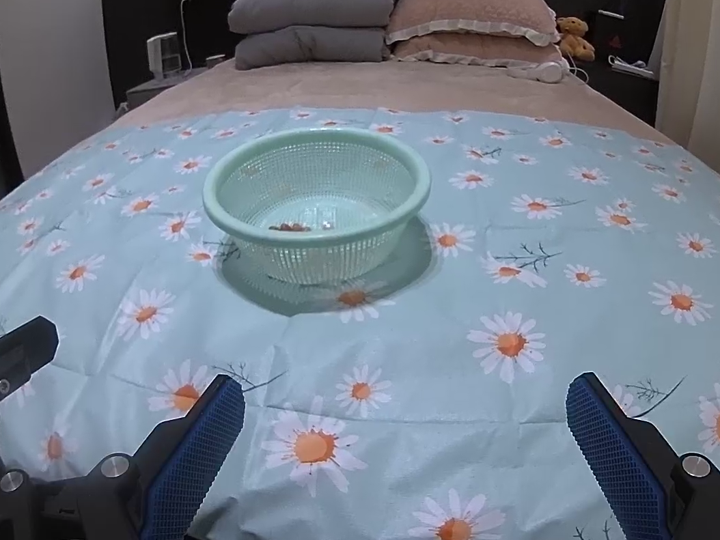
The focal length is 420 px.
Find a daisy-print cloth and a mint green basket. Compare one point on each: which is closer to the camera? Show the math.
Daisy-print cloth: pixel (406, 441), depth ~ 24.8 cm
Mint green basket: pixel (353, 188), depth ~ 47.5 cm
Comparison: 24.8 < 47.5
Closer: daisy-print cloth
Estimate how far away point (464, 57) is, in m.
1.465
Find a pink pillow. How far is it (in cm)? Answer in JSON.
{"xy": [455, 7], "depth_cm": 137.3}
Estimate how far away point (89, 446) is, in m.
0.222
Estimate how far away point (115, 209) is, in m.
0.471
